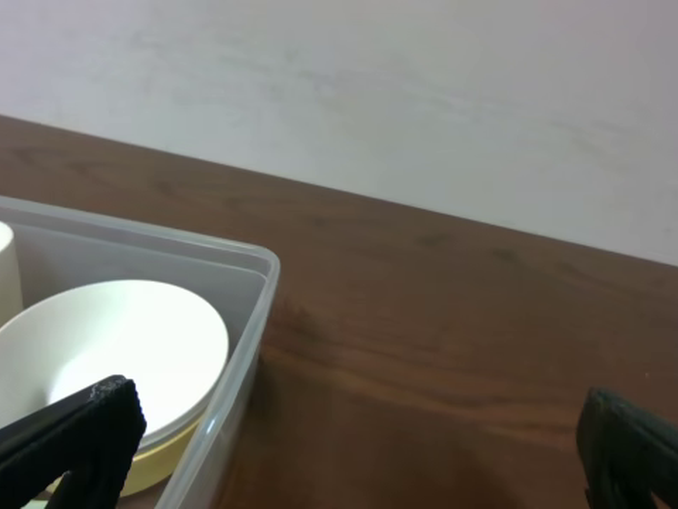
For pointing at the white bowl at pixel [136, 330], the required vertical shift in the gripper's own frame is down.
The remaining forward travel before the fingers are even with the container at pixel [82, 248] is 19 cm.
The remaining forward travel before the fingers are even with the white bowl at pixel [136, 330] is 16 cm.
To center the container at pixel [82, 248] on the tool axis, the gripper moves 17 cm to the left and 4 cm down.
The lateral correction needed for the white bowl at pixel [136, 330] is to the left.
